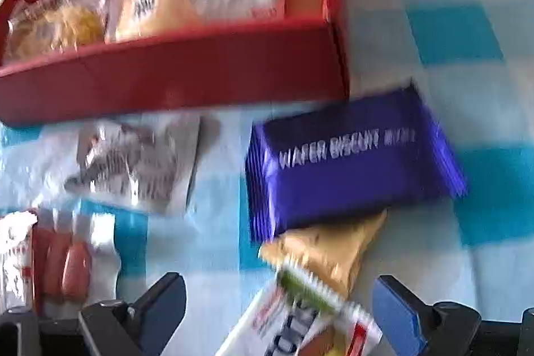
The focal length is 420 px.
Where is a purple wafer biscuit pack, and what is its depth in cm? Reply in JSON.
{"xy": [348, 154], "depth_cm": 20.3}
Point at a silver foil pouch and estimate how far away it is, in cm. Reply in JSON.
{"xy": [142, 163], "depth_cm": 24.2}
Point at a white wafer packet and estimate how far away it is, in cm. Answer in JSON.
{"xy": [297, 352], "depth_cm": 17.8}
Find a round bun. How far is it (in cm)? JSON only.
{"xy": [156, 10], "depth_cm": 24.0}
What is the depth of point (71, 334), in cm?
8.0
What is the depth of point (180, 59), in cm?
21.3
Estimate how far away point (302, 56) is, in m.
0.202
